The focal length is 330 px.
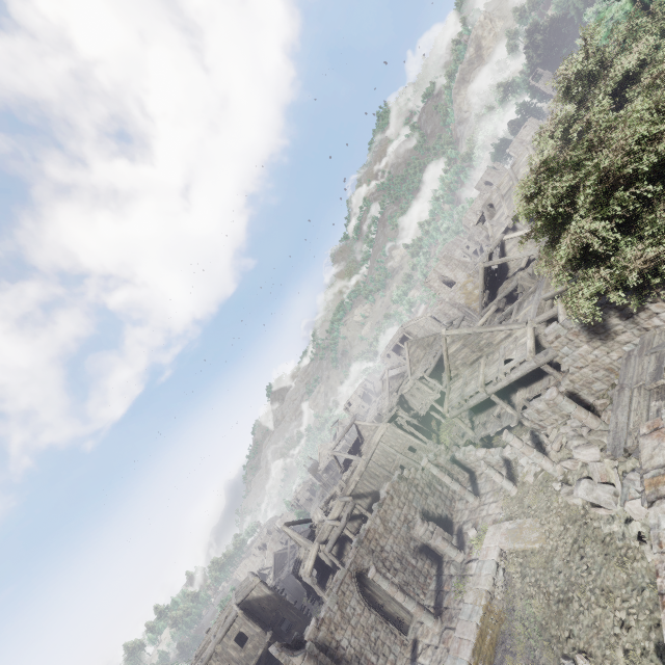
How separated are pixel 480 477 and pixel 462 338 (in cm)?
934

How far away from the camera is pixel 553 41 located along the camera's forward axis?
259 ft

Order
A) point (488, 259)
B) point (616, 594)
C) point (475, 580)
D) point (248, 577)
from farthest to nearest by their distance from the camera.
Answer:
1. point (248, 577)
2. point (488, 259)
3. point (475, 580)
4. point (616, 594)

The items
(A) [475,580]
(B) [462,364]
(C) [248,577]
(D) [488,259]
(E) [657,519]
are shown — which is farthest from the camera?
(C) [248,577]

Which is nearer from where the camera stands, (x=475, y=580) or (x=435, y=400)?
(x=475, y=580)

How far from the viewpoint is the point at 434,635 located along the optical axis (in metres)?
16.2

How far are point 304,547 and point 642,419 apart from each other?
33961 mm

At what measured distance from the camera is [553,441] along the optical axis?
1587 centimetres

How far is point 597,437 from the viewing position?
1232 cm

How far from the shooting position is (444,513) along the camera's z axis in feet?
72.6

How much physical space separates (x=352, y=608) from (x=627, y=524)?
14.2m

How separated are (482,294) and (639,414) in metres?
23.1

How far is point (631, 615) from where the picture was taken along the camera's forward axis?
920 cm

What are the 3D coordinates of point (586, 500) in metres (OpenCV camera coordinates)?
(9.20, 6.08, 12.05)

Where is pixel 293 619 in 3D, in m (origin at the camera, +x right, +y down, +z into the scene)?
(-3.23, 23.84, 27.59)

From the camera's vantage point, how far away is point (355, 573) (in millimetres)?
19109

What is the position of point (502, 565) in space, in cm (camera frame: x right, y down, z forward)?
(790, 1085, 1546)

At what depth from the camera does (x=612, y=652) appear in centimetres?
911

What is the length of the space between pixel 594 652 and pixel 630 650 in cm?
143

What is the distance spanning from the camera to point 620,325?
1260 cm

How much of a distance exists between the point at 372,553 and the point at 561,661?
10.7 meters

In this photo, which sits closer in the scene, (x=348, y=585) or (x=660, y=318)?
(x=660, y=318)

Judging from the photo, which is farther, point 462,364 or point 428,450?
point 428,450
